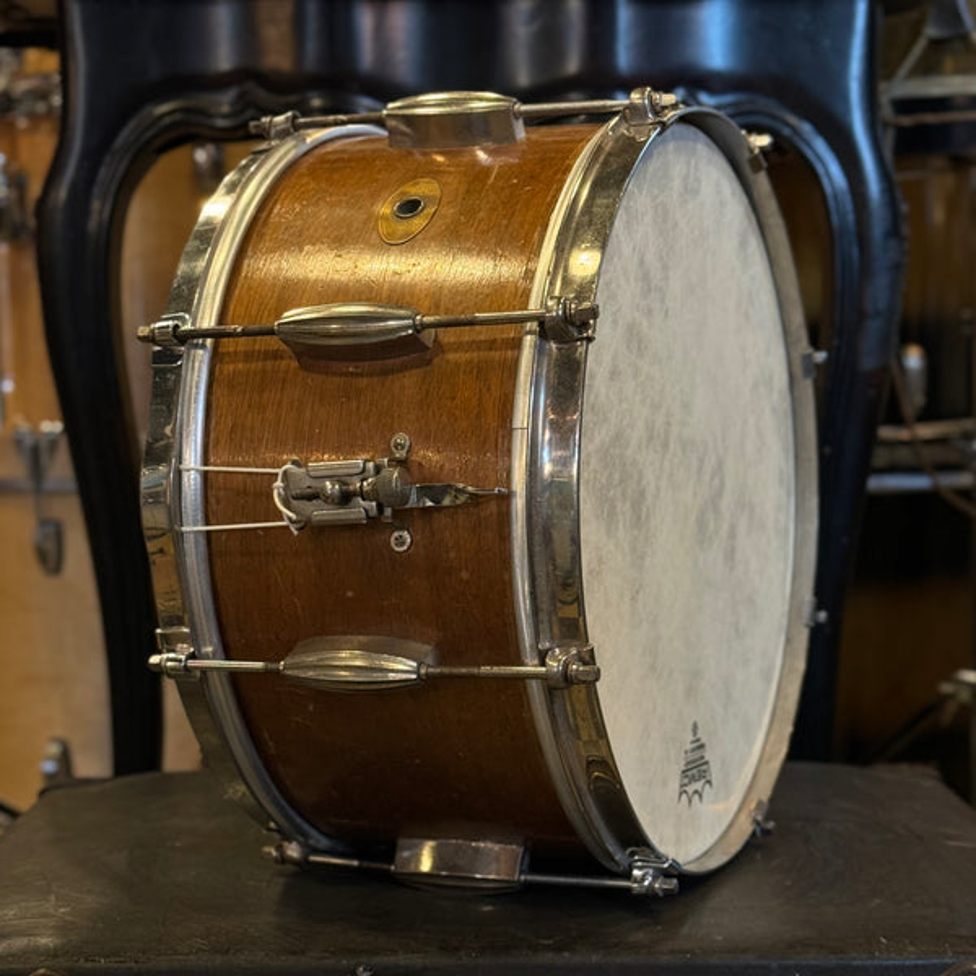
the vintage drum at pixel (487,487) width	38.2 cm.
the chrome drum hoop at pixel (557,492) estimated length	34.8 cm.
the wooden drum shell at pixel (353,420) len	33.4 cm.
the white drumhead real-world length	38.0 cm.
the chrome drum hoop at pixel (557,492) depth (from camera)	113.6 cm.
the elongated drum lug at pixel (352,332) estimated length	7.4 cm.
